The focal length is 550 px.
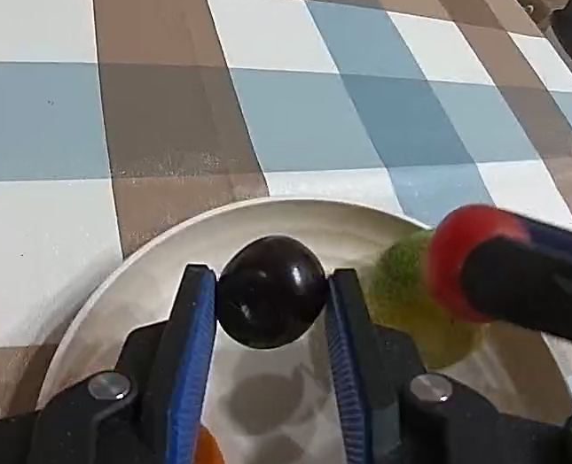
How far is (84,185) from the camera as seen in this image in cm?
22.8

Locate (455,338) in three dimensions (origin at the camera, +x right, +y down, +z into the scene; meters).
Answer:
(0.065, 0.043, 0.203)

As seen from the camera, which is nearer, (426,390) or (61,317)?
(426,390)

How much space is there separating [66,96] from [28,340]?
0.407 feet

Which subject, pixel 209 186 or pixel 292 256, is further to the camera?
pixel 209 186

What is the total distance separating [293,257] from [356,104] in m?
0.21

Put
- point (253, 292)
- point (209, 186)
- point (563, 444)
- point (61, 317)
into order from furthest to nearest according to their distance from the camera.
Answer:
point (209, 186), point (61, 317), point (253, 292), point (563, 444)

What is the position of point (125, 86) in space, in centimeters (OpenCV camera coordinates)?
(-8.2, -7.3, 26.3)

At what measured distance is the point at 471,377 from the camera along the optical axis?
0.24 meters

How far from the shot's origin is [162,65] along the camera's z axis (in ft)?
0.92

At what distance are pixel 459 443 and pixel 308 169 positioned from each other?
0.22 meters

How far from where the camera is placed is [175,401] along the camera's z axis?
0.09 metres

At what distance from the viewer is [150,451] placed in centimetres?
7.7

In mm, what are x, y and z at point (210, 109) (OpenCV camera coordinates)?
(-39, -63, 276)

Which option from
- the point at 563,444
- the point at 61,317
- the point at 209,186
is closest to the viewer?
the point at 563,444

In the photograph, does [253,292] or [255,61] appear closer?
[253,292]

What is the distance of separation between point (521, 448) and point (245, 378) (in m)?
0.14

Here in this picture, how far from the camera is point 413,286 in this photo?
204 mm

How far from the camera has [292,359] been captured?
219mm

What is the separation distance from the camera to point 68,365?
0.535ft

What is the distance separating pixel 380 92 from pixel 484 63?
0.14 m

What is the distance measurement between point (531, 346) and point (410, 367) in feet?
0.58

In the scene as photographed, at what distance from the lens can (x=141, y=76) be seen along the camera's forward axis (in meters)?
0.27
